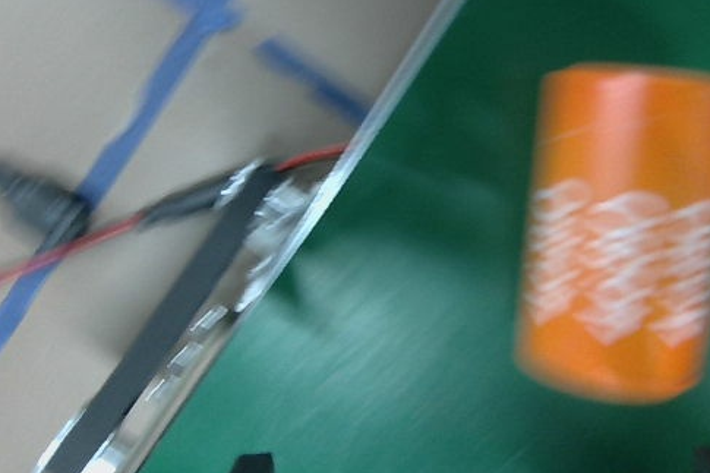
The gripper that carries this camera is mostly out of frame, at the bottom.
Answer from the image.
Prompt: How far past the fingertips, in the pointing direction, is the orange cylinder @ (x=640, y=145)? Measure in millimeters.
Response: 25 mm.

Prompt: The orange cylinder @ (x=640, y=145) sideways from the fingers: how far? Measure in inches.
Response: Right 1.7 in.

